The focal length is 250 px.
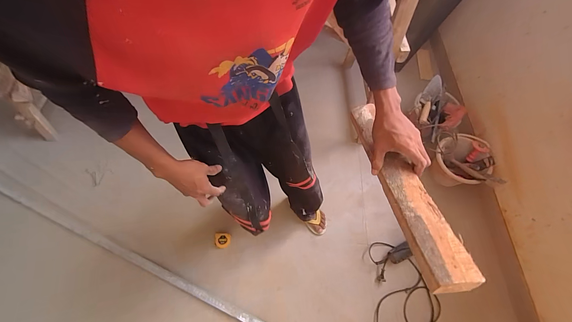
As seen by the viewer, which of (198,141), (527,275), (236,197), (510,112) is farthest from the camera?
(510,112)

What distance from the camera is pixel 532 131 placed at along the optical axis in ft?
3.359

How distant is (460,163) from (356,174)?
504 millimetres

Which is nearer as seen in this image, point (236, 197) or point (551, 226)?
point (236, 197)

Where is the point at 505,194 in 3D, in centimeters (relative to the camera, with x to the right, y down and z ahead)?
(98.6, 14.9, 113.2)

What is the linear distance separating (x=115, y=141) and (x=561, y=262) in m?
1.429

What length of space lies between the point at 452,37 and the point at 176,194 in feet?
5.886

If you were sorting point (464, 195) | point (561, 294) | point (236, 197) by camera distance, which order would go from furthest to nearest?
point (464, 195)
point (561, 294)
point (236, 197)

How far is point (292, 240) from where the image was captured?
3.934ft

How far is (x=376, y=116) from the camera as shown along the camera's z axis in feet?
1.484

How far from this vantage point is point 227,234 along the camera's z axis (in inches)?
44.79

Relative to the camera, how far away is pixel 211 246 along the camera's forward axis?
1.139 metres

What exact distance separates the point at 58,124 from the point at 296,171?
1391 millimetres

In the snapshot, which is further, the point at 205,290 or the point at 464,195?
the point at 464,195

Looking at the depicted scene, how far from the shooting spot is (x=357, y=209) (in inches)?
49.61

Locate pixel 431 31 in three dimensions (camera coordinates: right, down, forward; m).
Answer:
(0.942, -0.838, 1.636)

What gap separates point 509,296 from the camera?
1077 mm

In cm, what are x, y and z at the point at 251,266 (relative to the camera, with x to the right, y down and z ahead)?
(-15.6, 47.6, 113.5)

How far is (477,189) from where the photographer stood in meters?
1.296

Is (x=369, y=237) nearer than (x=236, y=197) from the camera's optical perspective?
No

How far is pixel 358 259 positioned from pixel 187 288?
0.754 metres

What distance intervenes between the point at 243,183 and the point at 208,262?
0.678 meters

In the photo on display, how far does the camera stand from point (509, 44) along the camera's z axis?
45.86 inches
